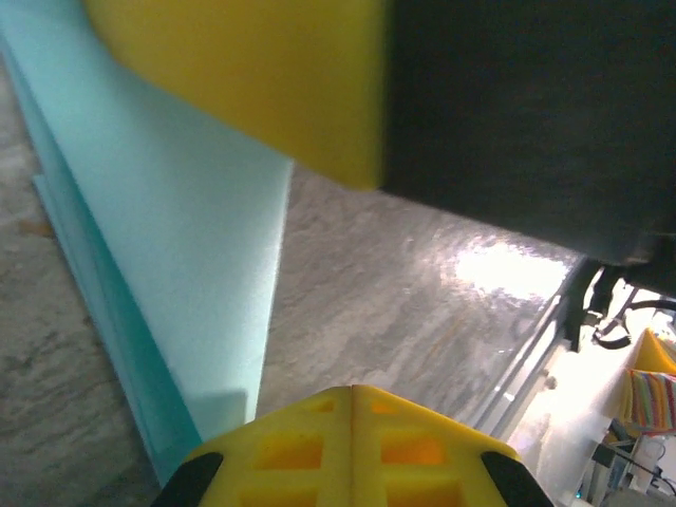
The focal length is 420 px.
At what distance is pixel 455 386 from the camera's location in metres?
0.176

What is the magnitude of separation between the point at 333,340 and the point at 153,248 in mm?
55

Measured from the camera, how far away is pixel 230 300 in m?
0.081

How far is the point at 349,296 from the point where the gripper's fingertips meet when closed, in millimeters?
28

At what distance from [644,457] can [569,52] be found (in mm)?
2932

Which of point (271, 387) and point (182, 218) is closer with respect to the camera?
point (182, 218)

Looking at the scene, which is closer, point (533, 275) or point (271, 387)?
point (271, 387)

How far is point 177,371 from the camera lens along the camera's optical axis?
76 mm

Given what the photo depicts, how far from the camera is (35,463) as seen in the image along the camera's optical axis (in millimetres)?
64

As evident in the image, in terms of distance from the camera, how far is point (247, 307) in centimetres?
8.4

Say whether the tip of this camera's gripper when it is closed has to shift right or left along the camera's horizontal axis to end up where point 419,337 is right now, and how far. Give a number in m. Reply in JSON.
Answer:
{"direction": "right", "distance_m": 0.025}

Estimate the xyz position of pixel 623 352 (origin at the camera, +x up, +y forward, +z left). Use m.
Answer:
(-0.132, 0.550, -0.377)

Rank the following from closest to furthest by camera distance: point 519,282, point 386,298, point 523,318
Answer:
point 386,298
point 519,282
point 523,318

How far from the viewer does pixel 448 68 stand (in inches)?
1.29

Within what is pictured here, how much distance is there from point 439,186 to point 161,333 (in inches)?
2.20

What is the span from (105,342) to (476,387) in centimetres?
17.1

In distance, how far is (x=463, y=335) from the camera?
0.543 ft

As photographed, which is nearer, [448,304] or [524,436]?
[448,304]

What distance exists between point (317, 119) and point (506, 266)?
0.162 meters

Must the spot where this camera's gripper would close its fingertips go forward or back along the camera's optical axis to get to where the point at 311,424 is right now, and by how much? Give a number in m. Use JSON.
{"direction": "back", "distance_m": 0.020}

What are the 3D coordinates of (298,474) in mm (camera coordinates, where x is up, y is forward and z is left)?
(-31, 59, 6)

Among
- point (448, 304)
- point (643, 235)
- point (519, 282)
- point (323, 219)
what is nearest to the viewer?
point (643, 235)

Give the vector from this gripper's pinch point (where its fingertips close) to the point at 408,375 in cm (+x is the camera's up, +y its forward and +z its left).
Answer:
(-0.7, 5.0, -2.1)

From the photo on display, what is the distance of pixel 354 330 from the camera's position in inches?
4.46

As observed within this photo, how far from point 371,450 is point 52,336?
5.1cm

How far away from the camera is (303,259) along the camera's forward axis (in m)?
0.092

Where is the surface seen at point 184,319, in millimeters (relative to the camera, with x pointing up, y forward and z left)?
(-12, 74, 28)
